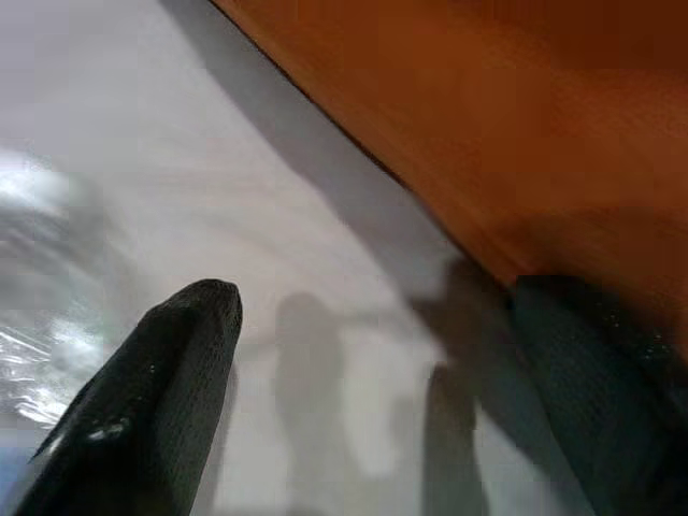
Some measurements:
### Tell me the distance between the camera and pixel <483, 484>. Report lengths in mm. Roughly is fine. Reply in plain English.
I'd say 126 millimetres.

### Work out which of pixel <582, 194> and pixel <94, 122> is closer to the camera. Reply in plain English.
Pixel <582, 194>, it seems.

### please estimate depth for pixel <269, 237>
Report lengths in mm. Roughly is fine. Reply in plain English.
About 158 millimetres.

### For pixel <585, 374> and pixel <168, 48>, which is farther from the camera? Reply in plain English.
Looks like pixel <168, 48>.

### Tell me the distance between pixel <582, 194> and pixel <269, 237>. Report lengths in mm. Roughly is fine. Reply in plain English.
approx 104 millimetres

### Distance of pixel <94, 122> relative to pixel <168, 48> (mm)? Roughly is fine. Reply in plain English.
Just about 51 millimetres.

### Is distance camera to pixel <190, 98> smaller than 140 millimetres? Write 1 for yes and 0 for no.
0

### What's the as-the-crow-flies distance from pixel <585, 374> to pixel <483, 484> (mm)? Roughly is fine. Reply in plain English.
My estimate is 71 millimetres.

